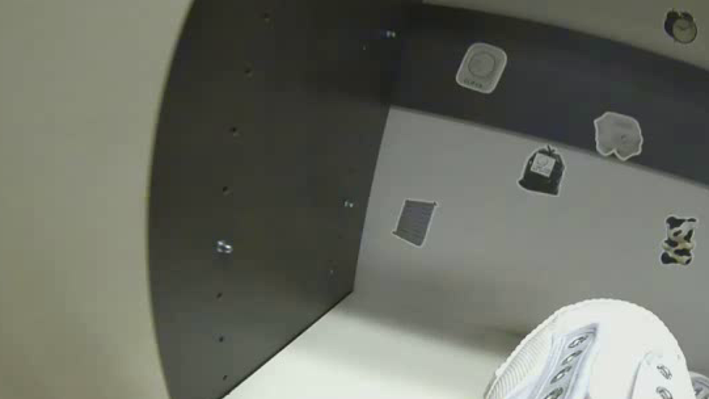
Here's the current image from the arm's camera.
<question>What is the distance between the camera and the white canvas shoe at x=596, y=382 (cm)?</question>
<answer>10.1 centimeters</answer>
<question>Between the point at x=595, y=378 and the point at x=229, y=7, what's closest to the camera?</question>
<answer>the point at x=595, y=378</answer>
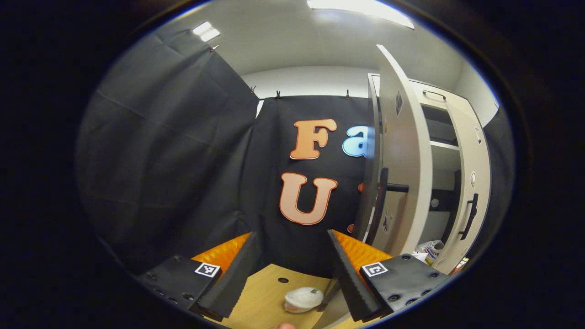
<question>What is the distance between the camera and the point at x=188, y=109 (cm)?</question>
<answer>46.8 centimeters</answer>
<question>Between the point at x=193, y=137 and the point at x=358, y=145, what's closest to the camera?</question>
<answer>the point at x=193, y=137</answer>
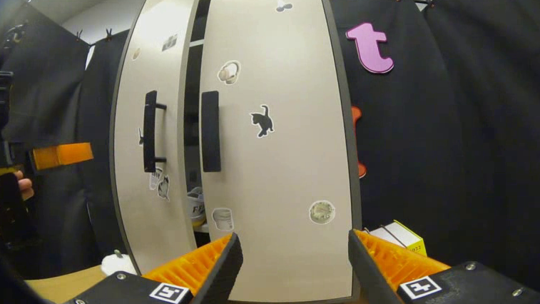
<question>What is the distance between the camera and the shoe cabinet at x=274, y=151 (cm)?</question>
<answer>39.4 centimeters</answer>
